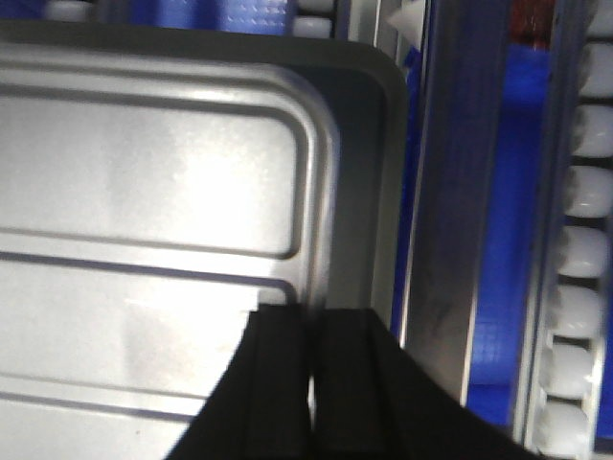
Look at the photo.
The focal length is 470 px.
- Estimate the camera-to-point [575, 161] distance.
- about 11.0 in
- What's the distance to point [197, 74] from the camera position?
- about 4.9 in
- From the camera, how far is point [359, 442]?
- about 2.9 in
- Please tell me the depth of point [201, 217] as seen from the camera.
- about 5.2 in
